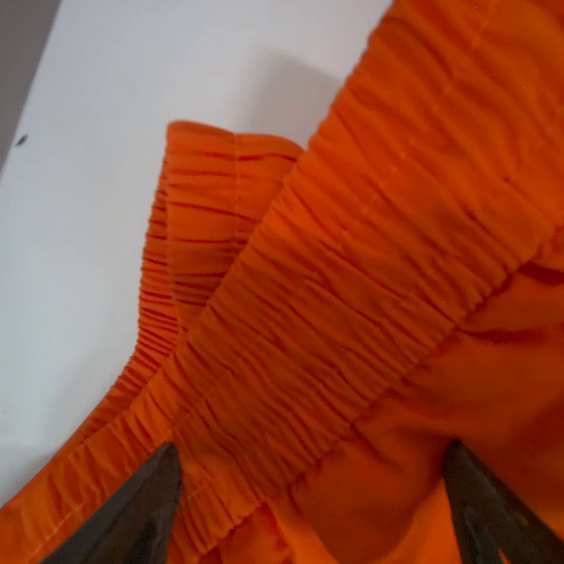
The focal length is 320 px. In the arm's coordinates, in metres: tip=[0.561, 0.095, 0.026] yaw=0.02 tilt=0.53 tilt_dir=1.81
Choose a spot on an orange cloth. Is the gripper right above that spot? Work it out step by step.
Orange cloth: at (494, 273)
Going straight down, the gripper lands at: (306, 458)
Gap right in the image ≈ 0.045 m
Gap up in the image ≈ 0.050 m
Image right, in the arm's axes = (cos(yaw), sin(yaw)) = (cos(0.02), sin(0.02)) = (1.000, 0.020)
Image up, in the arm's axes = (-sin(yaw), cos(yaw)) = (-0.020, 1.000)
Move = gap right * image right + gap up * image up = 0.045 * (1.000, 0.020) + 0.050 * (-0.020, 1.000) = (0.044, 0.051) m
Goal = tip + move = (0.561, 0.095) + (0.044, 0.051) = (0.605, 0.146) m
Distance to move = sqrt(0.044^2 + 0.051^2) = 0.067 m
Lined up (within 0.02 m)? 0.067 >= 0.02, so no
